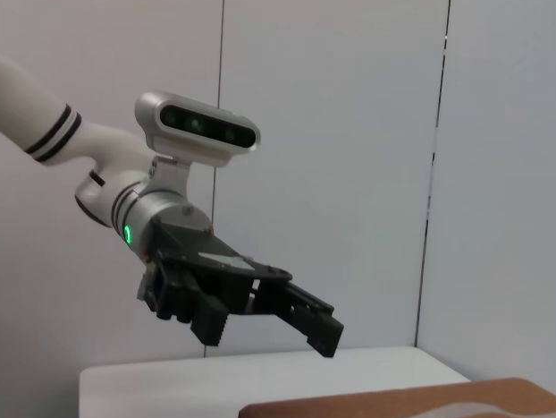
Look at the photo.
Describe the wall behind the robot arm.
plain pale panels with dark seams
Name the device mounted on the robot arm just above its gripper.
a silver camera
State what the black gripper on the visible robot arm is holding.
nothing
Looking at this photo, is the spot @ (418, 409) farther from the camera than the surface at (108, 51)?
No.
